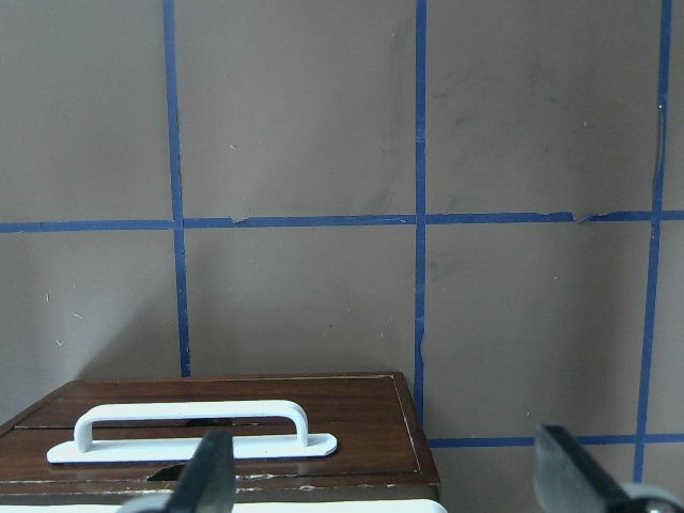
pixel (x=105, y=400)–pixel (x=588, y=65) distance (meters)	0.563
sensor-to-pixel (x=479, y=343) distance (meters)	0.516
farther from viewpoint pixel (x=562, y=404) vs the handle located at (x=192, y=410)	pixel (x=562, y=404)
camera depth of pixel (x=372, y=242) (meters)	0.503
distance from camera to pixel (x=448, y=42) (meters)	0.479
